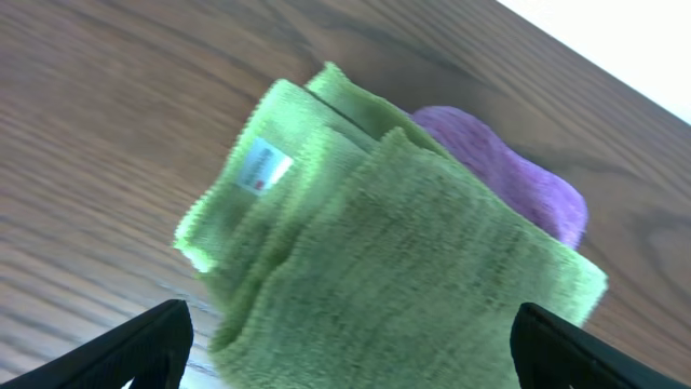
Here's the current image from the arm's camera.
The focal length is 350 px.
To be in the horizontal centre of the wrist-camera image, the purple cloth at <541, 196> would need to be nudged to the left.
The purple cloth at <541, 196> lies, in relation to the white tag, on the right side of it in the image.
